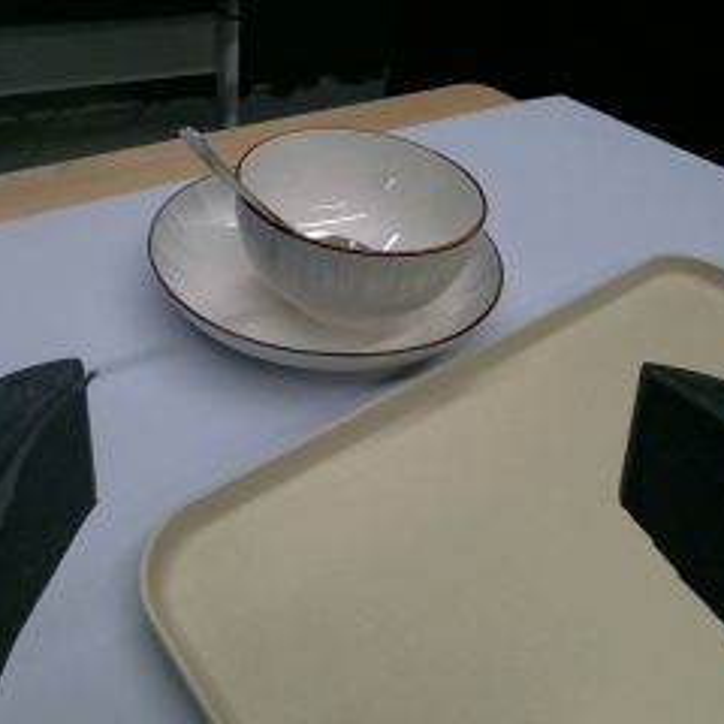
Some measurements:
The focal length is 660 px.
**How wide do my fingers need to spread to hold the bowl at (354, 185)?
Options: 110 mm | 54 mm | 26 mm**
110 mm

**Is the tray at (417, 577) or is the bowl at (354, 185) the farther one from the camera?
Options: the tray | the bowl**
the bowl

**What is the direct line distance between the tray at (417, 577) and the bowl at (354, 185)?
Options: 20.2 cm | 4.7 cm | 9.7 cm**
20.2 cm

